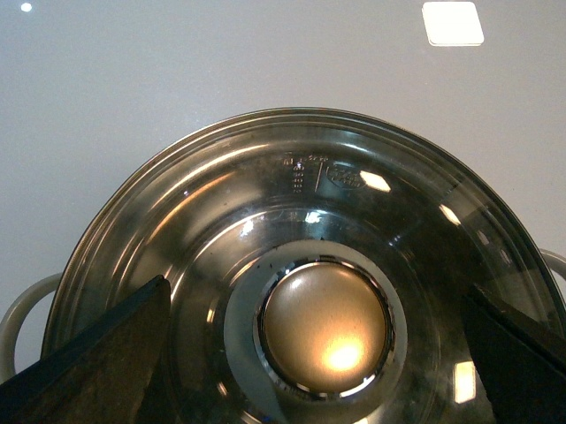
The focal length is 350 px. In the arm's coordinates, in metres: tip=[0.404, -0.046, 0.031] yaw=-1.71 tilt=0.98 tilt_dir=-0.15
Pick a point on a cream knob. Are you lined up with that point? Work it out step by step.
Cream knob: pixel (325, 329)
Going straight down, the gripper lands at: (309, 298)
Gap right in the picture ≈ 0.004 m
Gap up in the picture ≈ -0.009 m
Picture right, in the arm's axes = (cos(yaw), sin(yaw)) = (cos(-1.71), sin(-1.71)) = (-0.139, -0.990)
Picture up, in the arm's axes = (-sin(yaw), cos(yaw)) = (0.990, -0.139)
Move = gap right · picture right + gap up · picture up = 0.004 · (-0.139, -0.990) + (-0.009) · (0.990, -0.139) = (-0.009, -0.003) m
Target = tip + move = (0.404, -0.046) + (-0.009, -0.003) = (0.395, -0.049) m
Distance to move = √((-0.009)² + (-0.003)²) = 0.009 m
Lined up (within 0.02 m)? 0.009 < 0.02, so yes
